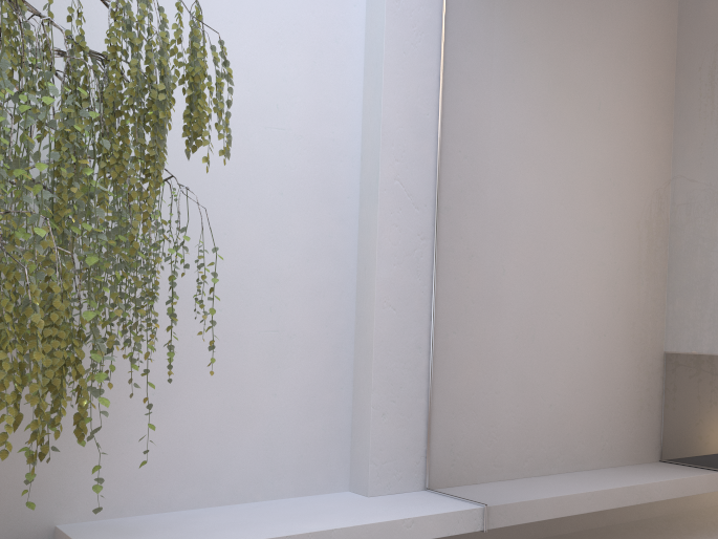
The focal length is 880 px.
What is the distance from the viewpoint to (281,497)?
4116mm

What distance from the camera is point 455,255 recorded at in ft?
13.5

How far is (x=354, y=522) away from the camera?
3558 mm

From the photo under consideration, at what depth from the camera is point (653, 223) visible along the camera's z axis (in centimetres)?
298

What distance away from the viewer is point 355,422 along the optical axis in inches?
167

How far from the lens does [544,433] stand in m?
3.44

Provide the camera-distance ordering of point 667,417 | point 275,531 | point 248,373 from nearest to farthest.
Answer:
1. point 667,417
2. point 275,531
3. point 248,373

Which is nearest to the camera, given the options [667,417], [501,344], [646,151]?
[667,417]

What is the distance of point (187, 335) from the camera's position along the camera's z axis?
3.98m

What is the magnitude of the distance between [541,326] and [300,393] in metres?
1.21

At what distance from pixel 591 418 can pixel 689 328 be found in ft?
1.95

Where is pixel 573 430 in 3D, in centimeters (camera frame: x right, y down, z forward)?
(80, 61, 328)

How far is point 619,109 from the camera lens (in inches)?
125

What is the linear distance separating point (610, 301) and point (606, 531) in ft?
2.79

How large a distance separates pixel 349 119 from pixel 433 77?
1.41ft

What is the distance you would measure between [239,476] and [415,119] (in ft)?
5.76

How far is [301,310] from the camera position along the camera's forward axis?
420cm

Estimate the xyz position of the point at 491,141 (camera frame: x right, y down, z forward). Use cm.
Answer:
(55, -56, 392)

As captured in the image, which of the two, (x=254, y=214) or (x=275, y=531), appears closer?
(x=275, y=531)

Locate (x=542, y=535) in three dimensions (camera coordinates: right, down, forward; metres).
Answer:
(0.71, 1.05, 3.40)

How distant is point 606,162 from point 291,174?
59.7 inches

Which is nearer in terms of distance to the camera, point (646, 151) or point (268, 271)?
point (646, 151)

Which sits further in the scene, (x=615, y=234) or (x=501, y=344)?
(x=501, y=344)
